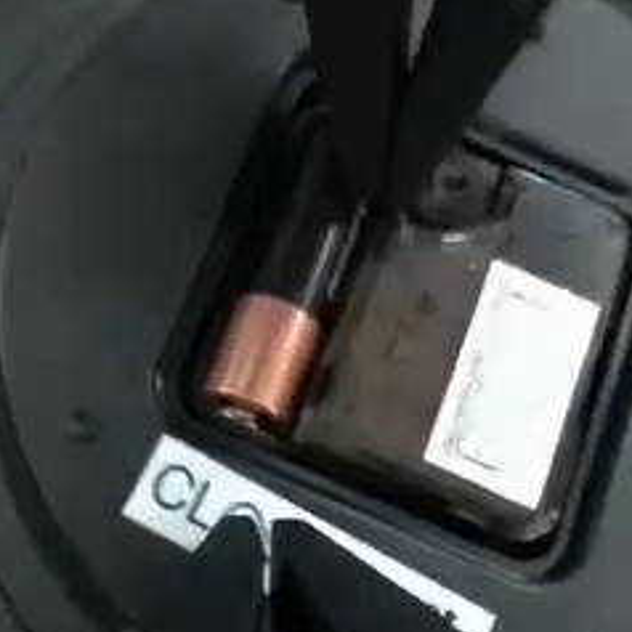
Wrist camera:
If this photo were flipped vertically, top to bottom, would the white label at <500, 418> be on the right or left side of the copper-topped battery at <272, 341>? Right
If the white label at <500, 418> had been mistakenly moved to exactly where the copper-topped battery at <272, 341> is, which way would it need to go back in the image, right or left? Right
